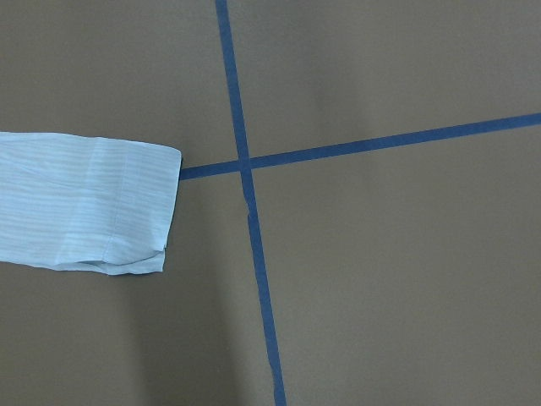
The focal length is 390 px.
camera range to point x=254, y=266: 35.3 centimetres
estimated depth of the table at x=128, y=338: 35.6 centimetres
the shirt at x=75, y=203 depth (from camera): 35.2 centimetres
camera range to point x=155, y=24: 35.2 centimetres
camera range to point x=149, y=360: 35.5 centimetres
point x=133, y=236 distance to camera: 35.0 centimetres
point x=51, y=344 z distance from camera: 35.6 centimetres
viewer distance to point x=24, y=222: 35.3 centimetres
